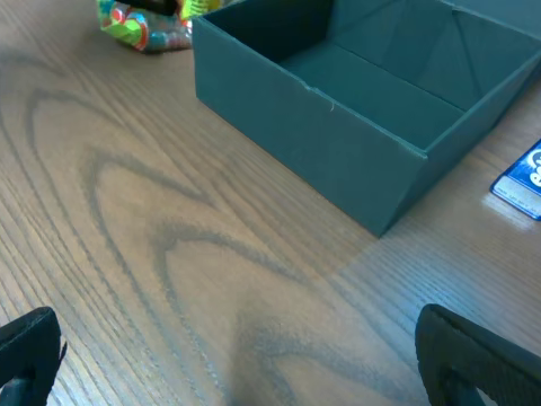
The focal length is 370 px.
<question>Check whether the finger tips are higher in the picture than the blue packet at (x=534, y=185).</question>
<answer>No.</answer>
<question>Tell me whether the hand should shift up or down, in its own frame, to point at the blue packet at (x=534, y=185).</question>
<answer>It's down.</answer>
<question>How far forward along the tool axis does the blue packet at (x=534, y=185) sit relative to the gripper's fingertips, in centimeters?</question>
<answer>About 16.6 centimeters.</answer>
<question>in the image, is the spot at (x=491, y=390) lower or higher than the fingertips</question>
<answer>The spot at (x=491, y=390) is lower in the image.</answer>
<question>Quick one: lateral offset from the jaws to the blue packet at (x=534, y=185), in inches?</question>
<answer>Maybe 8.3 inches right.</answer>
